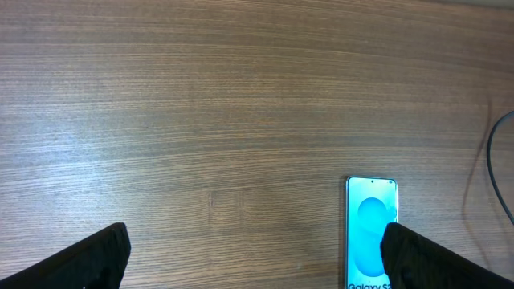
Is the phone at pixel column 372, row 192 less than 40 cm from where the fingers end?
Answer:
yes
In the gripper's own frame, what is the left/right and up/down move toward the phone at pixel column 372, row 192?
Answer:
14.7 cm to the right, then 12.8 cm down
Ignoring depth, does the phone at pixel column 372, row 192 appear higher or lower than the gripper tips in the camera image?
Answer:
higher
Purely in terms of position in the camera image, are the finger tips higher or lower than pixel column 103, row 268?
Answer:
higher
